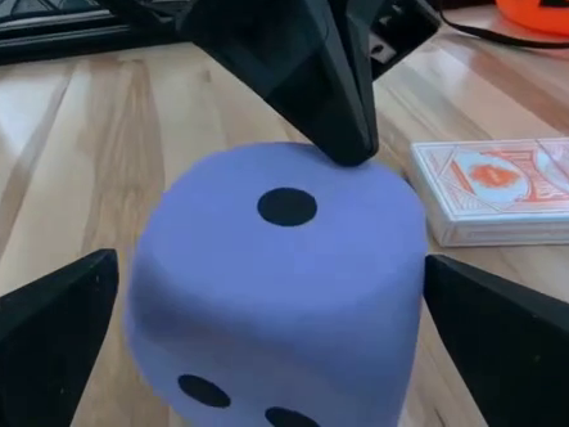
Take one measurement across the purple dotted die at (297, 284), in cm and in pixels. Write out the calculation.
Actual span ≈ 7.5 cm
Edges: (130, 284), (421, 284)
Span in pixels = 421 − 130 = 291 px
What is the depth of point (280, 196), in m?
0.121
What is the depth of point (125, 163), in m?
0.287
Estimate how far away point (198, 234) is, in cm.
11.1
